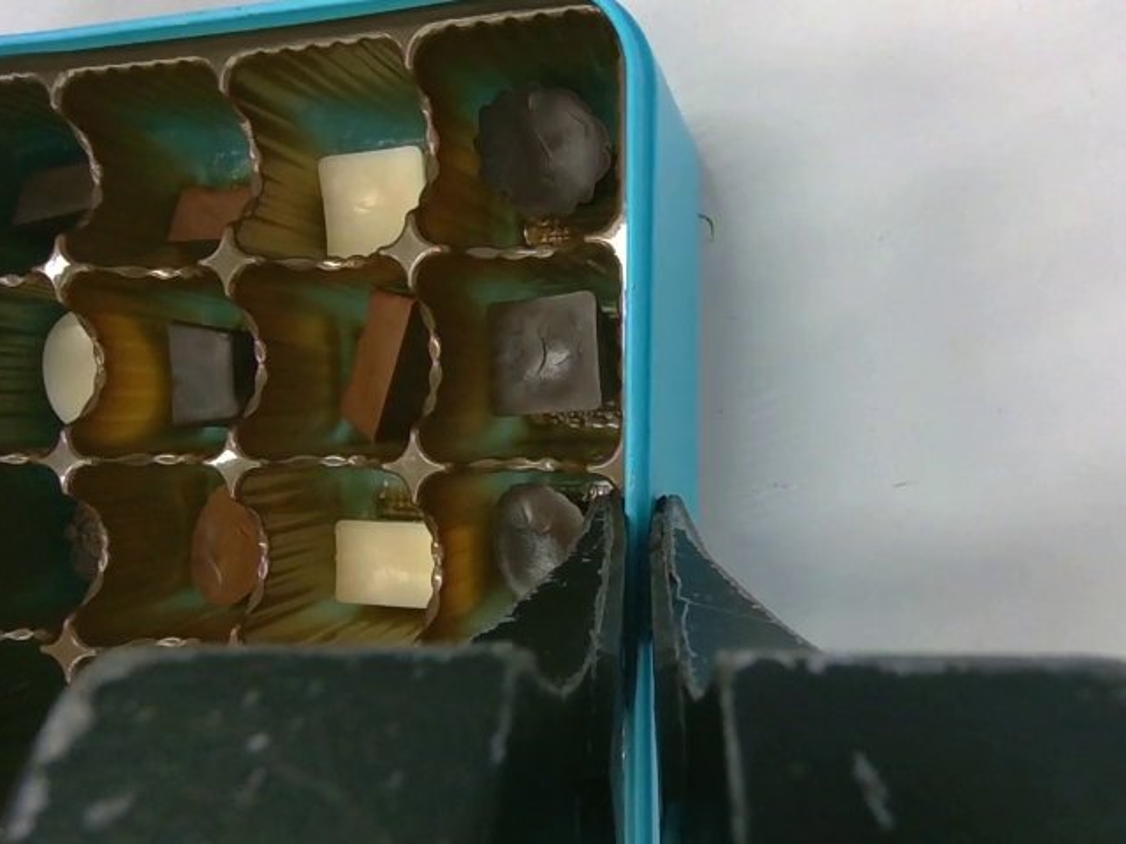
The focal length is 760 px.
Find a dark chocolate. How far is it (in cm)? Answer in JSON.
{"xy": [541, 132], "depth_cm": 15.9}
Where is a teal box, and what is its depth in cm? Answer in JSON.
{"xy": [2, 458], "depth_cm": 18.0}
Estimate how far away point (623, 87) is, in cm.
13.3
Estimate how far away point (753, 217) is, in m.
0.193
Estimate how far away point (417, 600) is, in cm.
18.1
